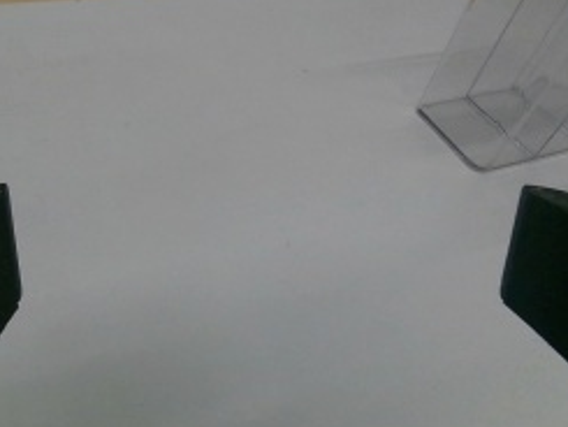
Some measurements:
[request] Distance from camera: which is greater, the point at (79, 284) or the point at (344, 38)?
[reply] That's the point at (344, 38).
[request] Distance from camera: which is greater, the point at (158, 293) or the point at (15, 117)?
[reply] That's the point at (15, 117).
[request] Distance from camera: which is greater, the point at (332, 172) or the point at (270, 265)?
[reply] That's the point at (332, 172).
